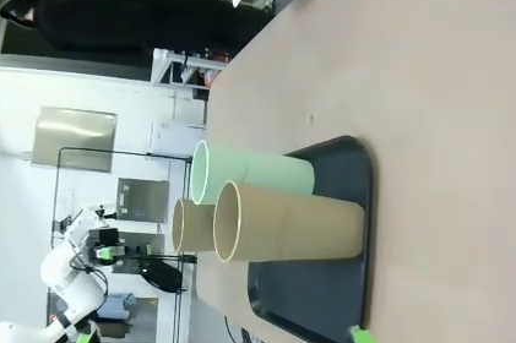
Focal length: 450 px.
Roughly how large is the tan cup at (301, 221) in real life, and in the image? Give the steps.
Actual size: about 16.8 cm
Edges: (213, 221), (363, 221)
Size in the image = 363 - 213 = 150 px
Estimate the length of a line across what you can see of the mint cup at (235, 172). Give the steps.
Actual size: about 16.9 cm
Edges: (191, 172), (313, 172)
Size in the image = 313 - 191 = 122 px
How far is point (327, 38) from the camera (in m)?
0.59
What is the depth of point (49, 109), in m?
4.05
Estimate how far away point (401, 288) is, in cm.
41.8
